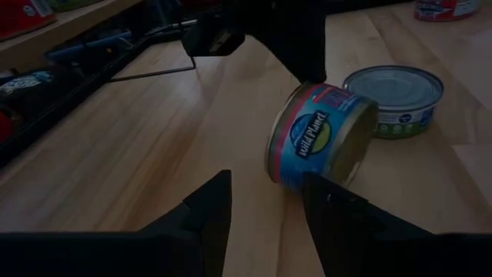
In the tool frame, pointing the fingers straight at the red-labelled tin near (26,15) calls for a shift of 19.1 centimetres left and 8.3 centimetres up.
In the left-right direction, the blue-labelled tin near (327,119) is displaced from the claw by 3.7 centimetres right.
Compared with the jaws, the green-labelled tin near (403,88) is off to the right.
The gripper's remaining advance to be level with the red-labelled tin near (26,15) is 12.8 centimetres.
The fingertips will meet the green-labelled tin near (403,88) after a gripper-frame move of 13.5 centimetres right, 2.3 centimetres up and 13.7 centimetres forward.
